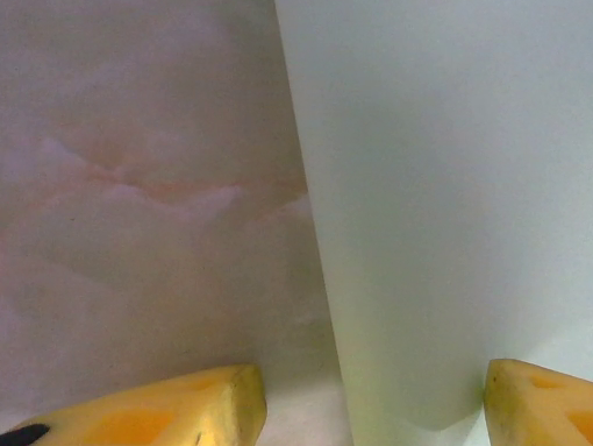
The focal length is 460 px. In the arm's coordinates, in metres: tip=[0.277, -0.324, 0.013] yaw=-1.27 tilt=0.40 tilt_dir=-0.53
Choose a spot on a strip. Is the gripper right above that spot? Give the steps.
Strip: pixel (491, 164)
Where the gripper would land: (367, 352)
Error right in the picture ≈ 0.025 m
Error up in the picture ≈ 0.038 m
Picture right, in the arm's axes = (cos(yaw), sin(yaw)) = (cos(-1.27), sin(-1.27)) = (0.296, -0.955)
Picture up, in the arm's axes = (-sin(yaw), cos(yaw)) = (0.955, 0.296)
Move = error right × picture right + error up × picture up = 0.025 × (0.296, -0.955) + 0.038 × (0.955, 0.296) = (0.044, -0.013) m
Target = tip + move = (0.277, -0.324) + (0.044, -0.013) = (0.321, -0.337) m
Distance to move = √(0.044² + (-0.013)²) = 0.046 m
Lined up (within 0.02 m)? 0.046 ≥ 0.02, so no
